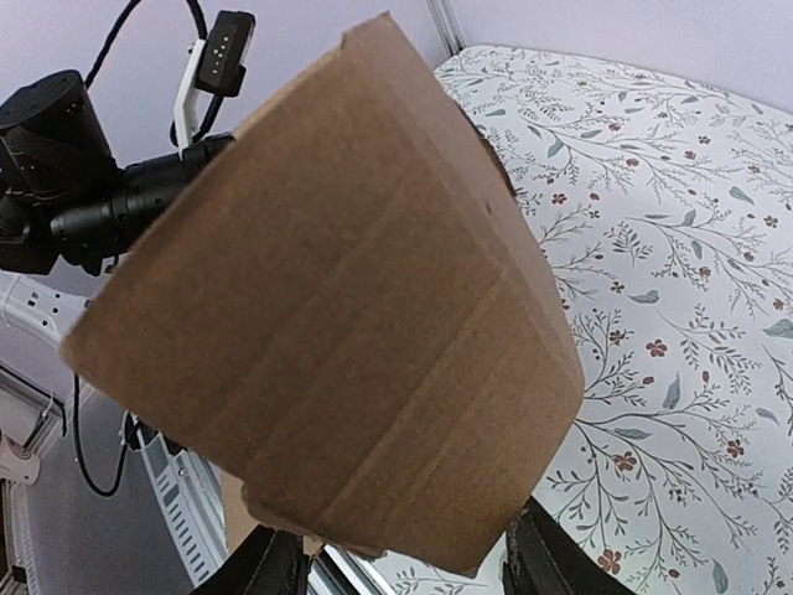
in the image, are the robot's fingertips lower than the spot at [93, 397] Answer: yes
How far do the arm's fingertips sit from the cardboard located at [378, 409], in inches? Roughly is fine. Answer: 2
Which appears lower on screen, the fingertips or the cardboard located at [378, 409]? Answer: the fingertips
